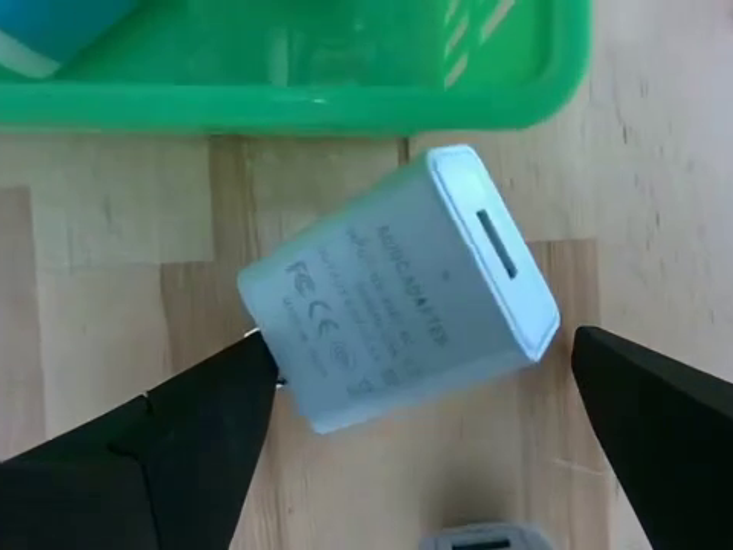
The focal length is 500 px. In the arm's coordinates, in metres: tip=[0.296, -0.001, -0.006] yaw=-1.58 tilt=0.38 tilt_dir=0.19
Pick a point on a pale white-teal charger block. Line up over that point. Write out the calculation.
Pale white-teal charger block: at (396, 292)
Going straight down, the gripper lands at: (438, 357)
Offset right in the picture ~ -0.007 m
Offset up in the picture ~ 0.015 m
Picture right, in the arm's axes = (cos(yaw), sin(yaw)) = (cos(-1.58), sin(-1.58)) = (-0.009, -1.000)
Picture up, in the arm's axes = (-sin(yaw), cos(yaw)) = (1.000, -0.009)
Move = offset right * picture right + offset up * picture up = -0.007 * (-0.009, -1.000) + 0.015 * (1.000, -0.009) = (0.015, 0.007) m
Target = tip + move = (0.296, -0.001) + (0.015, 0.007) = (0.311, 0.006) m
Length of the move = sqrt(0.015**2 + 0.007**2) = 0.017 m
Lined up before moving (within 0.02 m)? 0.017 < 0.02, so yes
